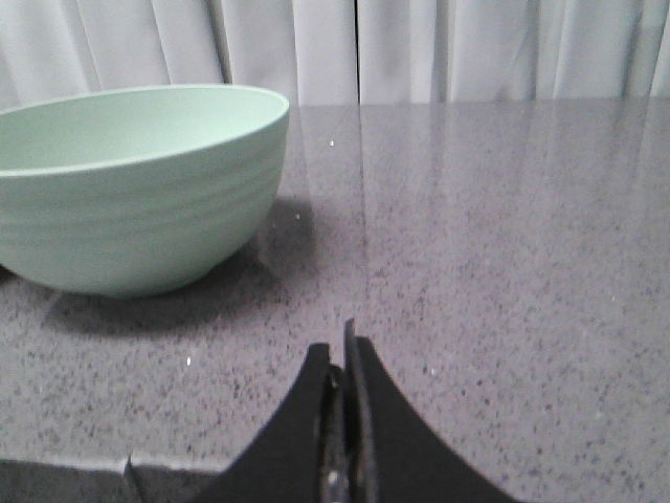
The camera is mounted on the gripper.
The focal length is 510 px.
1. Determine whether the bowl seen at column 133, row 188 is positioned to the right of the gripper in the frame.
no
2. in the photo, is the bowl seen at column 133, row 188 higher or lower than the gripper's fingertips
higher
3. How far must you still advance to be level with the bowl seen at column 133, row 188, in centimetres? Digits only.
12.0
